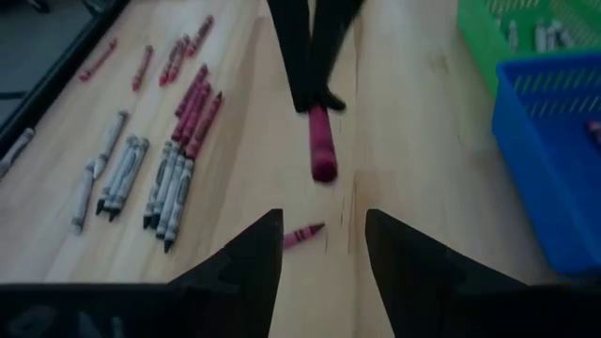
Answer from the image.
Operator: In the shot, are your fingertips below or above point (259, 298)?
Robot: In the shot, the fingertips are above point (259, 298).
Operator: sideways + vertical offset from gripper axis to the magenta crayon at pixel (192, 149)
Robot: Shift 11.8 centimetres to the left and 2.5 centimetres down.
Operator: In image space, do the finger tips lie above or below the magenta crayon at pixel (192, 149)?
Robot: In the photo, the finger tips are below the magenta crayon at pixel (192, 149).
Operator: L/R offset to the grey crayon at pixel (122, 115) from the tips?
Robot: Around 21.5 centimetres to the left.
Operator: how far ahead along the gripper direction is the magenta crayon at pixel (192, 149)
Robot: Estimated 18.9 centimetres.
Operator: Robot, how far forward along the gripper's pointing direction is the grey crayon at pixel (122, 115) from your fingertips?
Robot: Around 24.6 centimetres to go.
